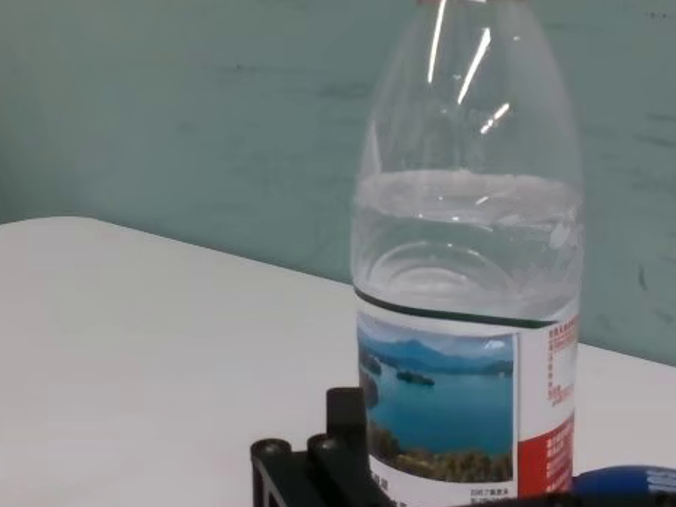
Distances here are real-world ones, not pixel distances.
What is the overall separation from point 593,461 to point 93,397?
0.261 metres

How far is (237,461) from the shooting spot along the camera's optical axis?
40.7 cm

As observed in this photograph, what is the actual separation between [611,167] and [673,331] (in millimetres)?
100

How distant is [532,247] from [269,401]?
10.78 inches

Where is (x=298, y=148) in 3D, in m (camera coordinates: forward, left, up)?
(0.684, 0.030, 0.081)

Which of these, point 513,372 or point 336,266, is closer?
point 513,372

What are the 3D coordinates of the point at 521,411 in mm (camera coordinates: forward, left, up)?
(227, -47, -41)

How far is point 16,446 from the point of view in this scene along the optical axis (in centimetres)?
42.3

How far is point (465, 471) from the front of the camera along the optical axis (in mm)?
229

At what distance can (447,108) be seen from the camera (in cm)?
22.1

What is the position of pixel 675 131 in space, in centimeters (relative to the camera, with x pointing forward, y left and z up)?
(48.4, -18.2, 6.6)

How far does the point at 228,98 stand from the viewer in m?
0.727

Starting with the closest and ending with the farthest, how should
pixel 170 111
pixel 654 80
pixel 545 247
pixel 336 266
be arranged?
1. pixel 545 247
2. pixel 654 80
3. pixel 336 266
4. pixel 170 111

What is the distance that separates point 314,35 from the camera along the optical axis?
0.647 m

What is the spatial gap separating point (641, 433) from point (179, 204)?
49.5cm

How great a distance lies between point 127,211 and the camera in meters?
0.869

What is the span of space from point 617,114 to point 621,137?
1.3 centimetres

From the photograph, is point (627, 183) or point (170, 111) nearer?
point (627, 183)

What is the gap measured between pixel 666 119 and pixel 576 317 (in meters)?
0.287

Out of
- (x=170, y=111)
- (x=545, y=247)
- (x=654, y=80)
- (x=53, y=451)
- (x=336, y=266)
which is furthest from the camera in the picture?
(x=170, y=111)

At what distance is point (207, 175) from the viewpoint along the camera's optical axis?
76.9 centimetres

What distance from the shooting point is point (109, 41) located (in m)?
0.825

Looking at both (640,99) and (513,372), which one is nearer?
(513,372)
